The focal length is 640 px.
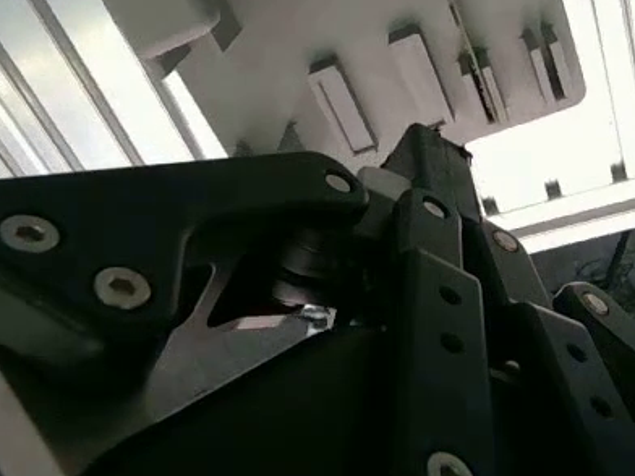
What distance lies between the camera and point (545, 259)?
1.39 m

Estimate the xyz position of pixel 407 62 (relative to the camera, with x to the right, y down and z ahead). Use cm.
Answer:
(4.7, -9.2, 32.9)

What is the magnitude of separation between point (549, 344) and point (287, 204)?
0.05 m

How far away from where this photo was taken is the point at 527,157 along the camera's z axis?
37.1cm

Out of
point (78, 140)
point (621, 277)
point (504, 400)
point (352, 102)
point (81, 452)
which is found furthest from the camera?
point (621, 277)

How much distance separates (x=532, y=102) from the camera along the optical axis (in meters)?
0.34

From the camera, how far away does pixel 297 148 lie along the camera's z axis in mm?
365

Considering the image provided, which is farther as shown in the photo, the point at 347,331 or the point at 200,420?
the point at 347,331

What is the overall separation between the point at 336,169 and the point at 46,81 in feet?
1.05

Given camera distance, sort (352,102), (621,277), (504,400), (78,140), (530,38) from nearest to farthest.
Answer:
(504,400) < (530,38) < (352,102) < (78,140) < (621,277)

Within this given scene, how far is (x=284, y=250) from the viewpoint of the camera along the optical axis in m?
0.11

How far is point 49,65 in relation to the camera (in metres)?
0.38

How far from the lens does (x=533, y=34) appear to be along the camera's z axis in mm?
319

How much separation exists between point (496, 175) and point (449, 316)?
30.8cm

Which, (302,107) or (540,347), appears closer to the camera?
(540,347)

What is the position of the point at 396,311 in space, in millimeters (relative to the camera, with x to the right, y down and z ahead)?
(11, 11, 92)

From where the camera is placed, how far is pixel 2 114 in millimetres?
403

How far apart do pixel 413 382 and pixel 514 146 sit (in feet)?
1.04

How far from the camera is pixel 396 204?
125 mm

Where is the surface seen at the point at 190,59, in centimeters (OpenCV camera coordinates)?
(-6.9, -9.9, 35.7)

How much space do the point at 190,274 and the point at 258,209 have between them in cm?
1.4

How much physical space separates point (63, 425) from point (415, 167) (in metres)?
0.10

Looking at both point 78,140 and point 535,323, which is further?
point 78,140
